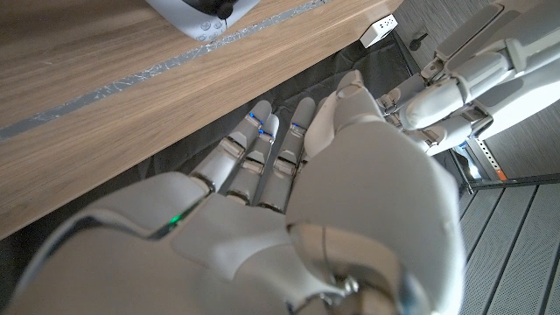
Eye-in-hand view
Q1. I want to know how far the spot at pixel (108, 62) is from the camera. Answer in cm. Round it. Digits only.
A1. 22

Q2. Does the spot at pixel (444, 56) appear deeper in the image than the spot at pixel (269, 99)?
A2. no

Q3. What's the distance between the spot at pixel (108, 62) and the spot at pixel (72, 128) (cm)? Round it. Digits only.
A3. 11

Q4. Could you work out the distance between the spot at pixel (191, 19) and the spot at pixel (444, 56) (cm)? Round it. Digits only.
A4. 24

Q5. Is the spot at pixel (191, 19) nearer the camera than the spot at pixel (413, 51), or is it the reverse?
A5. spot at pixel (191, 19)

